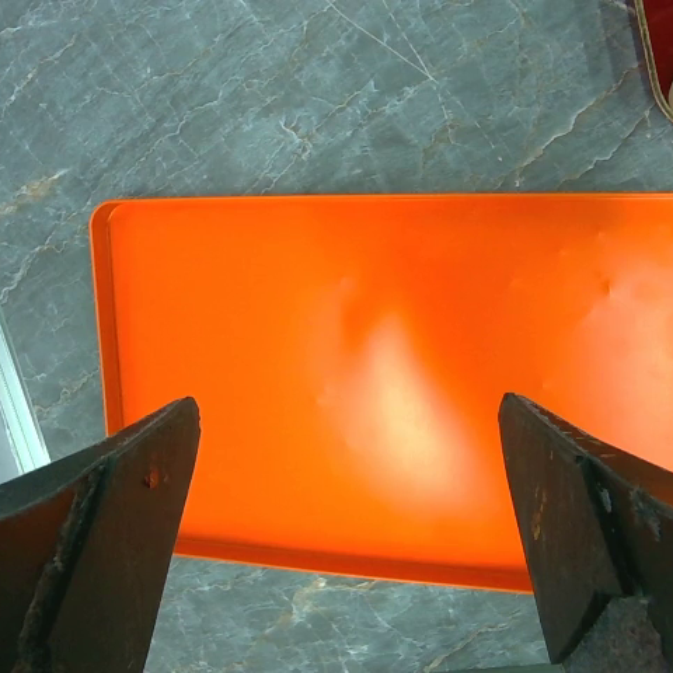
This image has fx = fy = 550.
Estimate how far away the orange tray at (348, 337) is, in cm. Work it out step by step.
Actual span ≈ 20.8 cm
Edge pixels: (423, 195), (425, 580)
Span in the image = √((425 - 423)² + (580 - 195)²) = 385 px
Distance from the camera = focal length × actual span / span in the image = 550 × 20.8 / 385 = 29.7 cm
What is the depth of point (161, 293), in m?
0.305
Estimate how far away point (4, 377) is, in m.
0.335
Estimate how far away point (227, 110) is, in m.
0.283
